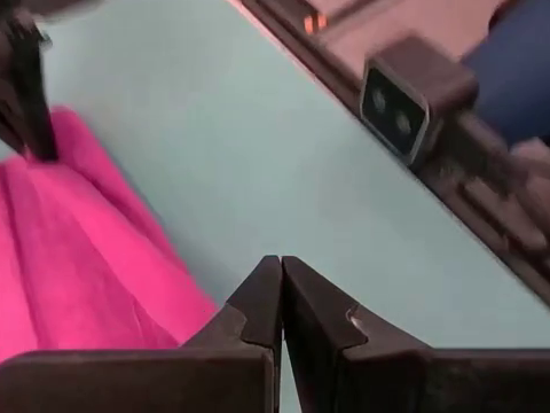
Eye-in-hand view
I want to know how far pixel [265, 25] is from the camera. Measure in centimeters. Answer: 30 cm
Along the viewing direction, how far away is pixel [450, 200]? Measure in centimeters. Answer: 20 cm
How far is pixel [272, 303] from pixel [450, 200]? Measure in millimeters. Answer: 158 mm
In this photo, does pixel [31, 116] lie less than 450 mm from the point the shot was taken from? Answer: yes
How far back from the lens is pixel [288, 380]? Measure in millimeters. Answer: 178 mm
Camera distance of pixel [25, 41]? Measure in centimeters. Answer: 19 cm
